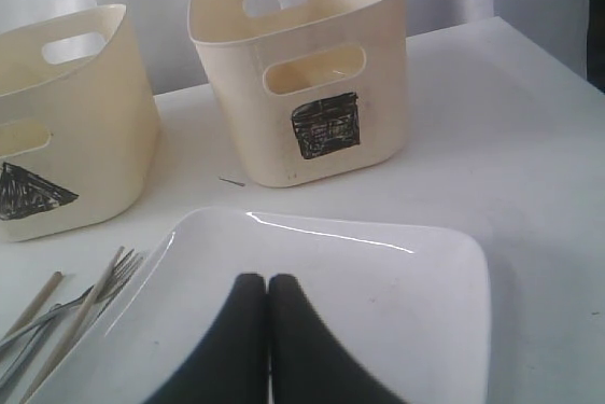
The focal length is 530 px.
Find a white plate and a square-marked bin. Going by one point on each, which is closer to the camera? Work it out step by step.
White plate: at (401, 292), depth ≈ 30.0 cm
Square-marked bin: at (307, 77), depth ≈ 55.2 cm
Compare the depths: 30.0 < 55.2
Closer to the camera: white plate
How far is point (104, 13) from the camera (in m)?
0.588
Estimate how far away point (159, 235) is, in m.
0.411
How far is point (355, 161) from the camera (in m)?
0.405
